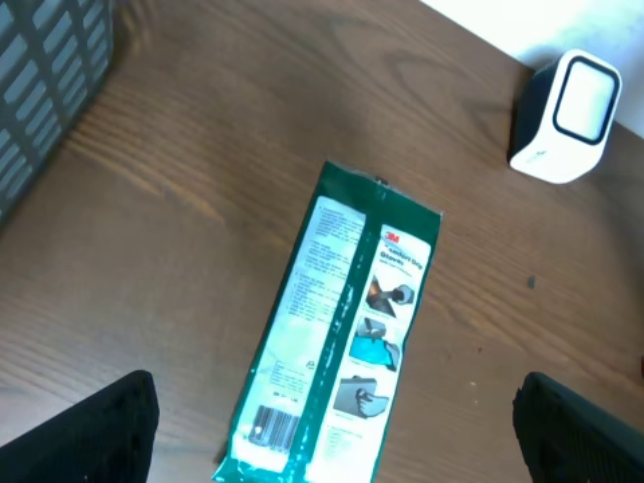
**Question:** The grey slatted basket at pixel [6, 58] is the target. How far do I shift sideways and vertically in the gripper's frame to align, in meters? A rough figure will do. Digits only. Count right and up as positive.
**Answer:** (-0.16, 0.06)

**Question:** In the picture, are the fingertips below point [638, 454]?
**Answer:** no

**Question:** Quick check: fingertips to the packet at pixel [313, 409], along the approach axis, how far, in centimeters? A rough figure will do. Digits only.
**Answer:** 20

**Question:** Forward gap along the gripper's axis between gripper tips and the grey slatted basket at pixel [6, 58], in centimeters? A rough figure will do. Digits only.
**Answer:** 15

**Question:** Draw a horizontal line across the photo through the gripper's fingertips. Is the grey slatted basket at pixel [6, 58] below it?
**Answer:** no

